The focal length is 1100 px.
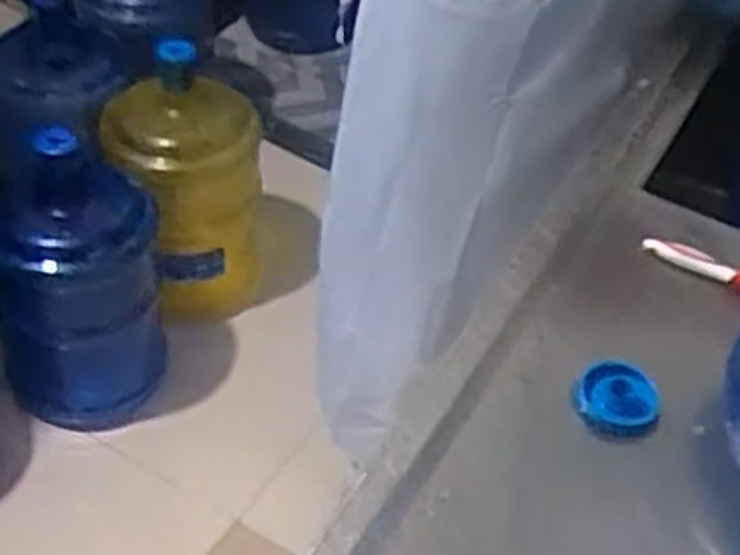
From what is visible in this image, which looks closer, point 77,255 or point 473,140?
point 473,140

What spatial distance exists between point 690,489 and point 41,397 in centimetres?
118.7

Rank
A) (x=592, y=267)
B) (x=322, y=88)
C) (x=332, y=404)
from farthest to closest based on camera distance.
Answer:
(x=322, y=88)
(x=332, y=404)
(x=592, y=267)

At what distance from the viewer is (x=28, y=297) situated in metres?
1.53

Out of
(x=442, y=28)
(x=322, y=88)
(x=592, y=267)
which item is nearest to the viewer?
(x=592, y=267)

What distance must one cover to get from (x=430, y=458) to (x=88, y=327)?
0.95 metres

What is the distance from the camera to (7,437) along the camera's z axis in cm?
166.9

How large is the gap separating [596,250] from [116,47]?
110.8 cm

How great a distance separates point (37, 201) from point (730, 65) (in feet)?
3.11

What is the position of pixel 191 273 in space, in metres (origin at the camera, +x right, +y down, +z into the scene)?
(-0.295, -0.007, 1.814)

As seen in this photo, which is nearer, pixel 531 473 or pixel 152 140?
pixel 531 473

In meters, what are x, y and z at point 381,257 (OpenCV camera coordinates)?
(0.014, -0.025, 1.365)

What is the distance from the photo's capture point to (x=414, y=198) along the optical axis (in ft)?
4.20

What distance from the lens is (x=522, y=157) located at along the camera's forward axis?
45.15 inches

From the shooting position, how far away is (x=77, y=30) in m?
1.75

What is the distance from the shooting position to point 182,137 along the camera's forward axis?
161.6 cm

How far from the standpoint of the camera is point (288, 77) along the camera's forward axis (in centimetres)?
224.0

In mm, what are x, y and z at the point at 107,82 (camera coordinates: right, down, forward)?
(-405, -300, 1703)

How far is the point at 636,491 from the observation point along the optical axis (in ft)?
2.39

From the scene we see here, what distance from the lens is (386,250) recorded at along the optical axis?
1.35 meters

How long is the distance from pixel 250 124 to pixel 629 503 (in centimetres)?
116.4

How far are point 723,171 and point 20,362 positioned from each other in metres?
1.04

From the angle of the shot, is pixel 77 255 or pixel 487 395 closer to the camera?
pixel 487 395
